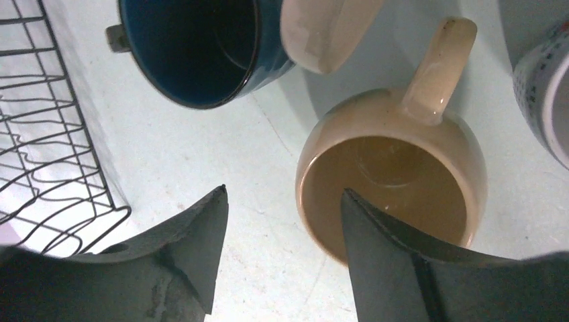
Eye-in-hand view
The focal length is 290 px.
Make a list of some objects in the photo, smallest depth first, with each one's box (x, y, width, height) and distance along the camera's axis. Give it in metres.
- beige mug: [296, 17, 191, 247], 0.202 m
- dark blue mug: [106, 0, 188, 109], 0.211 m
- black wire rack: [0, 0, 131, 257], 0.455 m

